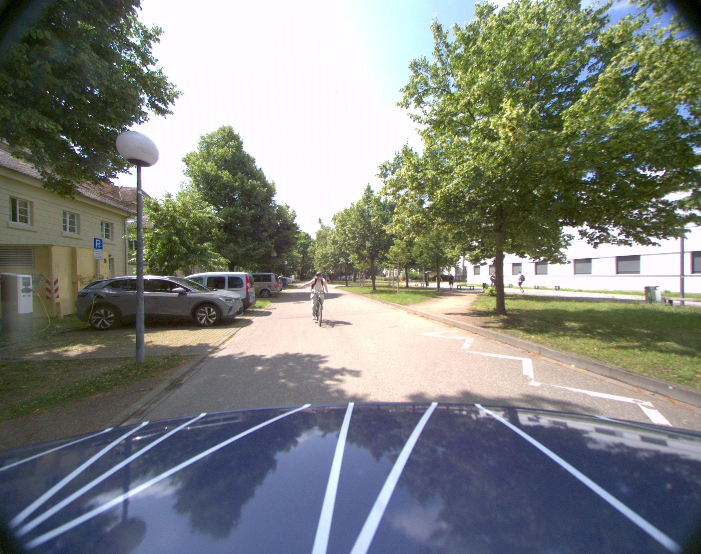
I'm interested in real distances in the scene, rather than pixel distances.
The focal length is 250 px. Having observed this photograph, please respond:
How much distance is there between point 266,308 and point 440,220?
33.2 ft

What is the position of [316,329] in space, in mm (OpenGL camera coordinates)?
(-1115, -1591, -7830)

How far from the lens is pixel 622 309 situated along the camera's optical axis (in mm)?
10177

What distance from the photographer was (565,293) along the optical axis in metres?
19.9

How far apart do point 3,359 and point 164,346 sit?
2831 mm

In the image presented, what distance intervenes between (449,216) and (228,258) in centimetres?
1675

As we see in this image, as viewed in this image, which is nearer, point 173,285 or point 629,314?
point 173,285

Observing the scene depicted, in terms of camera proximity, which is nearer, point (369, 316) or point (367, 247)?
point (369, 316)

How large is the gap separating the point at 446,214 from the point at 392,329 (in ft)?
12.0

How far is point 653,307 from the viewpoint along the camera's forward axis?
10086 mm

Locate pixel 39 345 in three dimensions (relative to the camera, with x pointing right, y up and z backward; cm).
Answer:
(-775, -164, -611)

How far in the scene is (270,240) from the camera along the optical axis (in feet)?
68.9

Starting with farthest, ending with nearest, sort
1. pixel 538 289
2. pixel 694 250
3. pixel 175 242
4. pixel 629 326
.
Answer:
pixel 538 289
pixel 694 250
pixel 175 242
pixel 629 326

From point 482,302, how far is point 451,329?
290 inches

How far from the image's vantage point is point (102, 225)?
2299 cm

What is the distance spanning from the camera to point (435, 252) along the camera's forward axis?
23.5 meters

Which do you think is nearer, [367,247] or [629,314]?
[629,314]

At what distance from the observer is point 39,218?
15944mm

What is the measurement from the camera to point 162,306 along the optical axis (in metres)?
7.37

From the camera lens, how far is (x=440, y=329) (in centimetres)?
717

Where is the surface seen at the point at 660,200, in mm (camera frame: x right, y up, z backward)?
(6666, 1712, -5311)

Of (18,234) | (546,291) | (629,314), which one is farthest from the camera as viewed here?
(546,291)

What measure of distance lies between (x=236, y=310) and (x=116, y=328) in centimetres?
327
